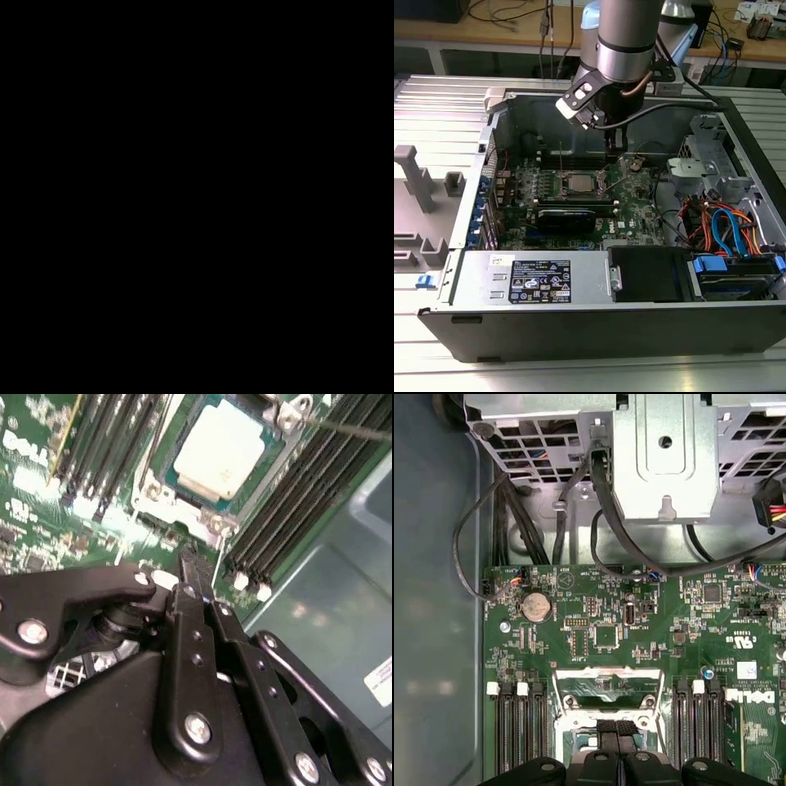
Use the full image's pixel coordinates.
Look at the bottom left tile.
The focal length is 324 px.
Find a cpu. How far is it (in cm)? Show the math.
Pixel: (224, 450)
Edge pixels: (189, 434), (251, 470)
Size in pixels = √((251 − 189)² + (470 − 434)²) = 72 px
True size ≈ 4.2 cm
Depth = focal length × true size ÷ size in pixels = 324 × 4.2 ÷ 72 = 18.9 cm
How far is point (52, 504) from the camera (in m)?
0.206
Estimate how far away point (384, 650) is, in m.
0.150
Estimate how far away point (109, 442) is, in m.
0.184
